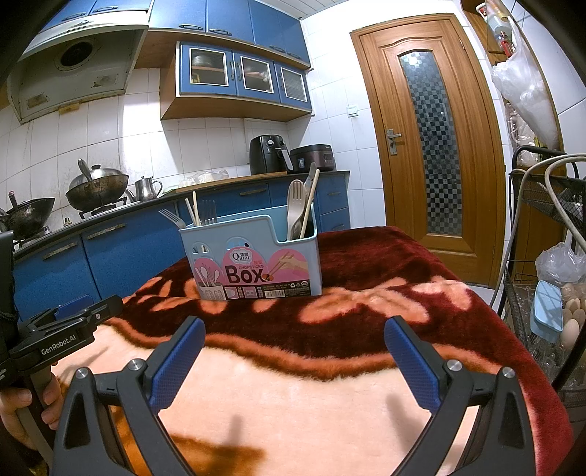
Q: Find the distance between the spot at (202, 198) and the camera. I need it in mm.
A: The depth is 815 mm.
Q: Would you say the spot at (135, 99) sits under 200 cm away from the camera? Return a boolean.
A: True
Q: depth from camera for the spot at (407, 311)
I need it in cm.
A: 20.9 cm, roughly.
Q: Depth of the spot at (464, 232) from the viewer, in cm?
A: Roughly 113.5 cm from the viewpoint.
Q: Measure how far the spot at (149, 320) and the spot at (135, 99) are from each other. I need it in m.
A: About 1.383 m.
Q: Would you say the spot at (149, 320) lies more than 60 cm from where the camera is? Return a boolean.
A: False
